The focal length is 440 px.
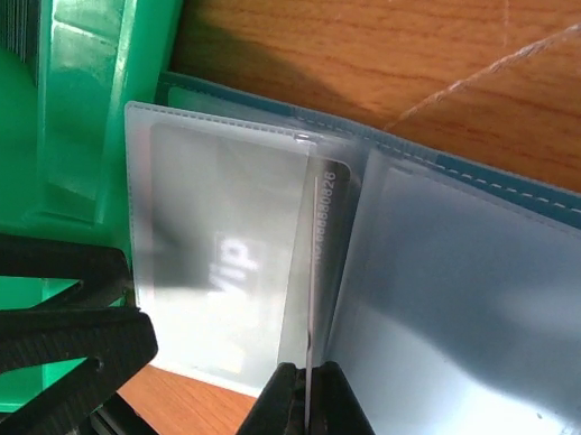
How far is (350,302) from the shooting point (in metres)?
0.114

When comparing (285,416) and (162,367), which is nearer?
(285,416)

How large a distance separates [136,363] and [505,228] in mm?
97

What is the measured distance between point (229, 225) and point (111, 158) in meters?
0.041

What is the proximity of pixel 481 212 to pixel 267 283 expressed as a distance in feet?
0.214

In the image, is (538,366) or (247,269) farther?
(247,269)

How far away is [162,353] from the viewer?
0.521 ft

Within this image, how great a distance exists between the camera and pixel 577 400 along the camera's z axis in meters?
0.083

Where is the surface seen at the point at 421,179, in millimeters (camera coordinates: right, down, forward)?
(28, -8, 93)

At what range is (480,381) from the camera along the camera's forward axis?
94mm

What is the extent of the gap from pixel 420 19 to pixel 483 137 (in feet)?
0.095

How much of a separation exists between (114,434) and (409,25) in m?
0.336

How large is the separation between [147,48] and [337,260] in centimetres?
7.9

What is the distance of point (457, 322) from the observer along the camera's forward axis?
0.311 ft

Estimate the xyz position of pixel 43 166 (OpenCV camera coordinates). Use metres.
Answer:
(-0.073, -0.015, 0.132)

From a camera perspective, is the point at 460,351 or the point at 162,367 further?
the point at 162,367

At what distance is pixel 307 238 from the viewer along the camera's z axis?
11.7 centimetres

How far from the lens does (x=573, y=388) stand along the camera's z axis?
0.083m

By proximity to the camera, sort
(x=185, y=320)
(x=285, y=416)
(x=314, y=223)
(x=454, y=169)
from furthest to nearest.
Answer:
(x=185, y=320) > (x=314, y=223) > (x=454, y=169) > (x=285, y=416)

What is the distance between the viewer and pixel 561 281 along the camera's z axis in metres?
0.079

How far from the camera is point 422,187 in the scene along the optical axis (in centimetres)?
9.3

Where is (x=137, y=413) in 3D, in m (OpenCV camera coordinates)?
(-0.093, 0.119, 0.265)

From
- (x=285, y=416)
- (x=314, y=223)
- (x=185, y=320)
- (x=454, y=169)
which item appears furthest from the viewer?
(x=185, y=320)
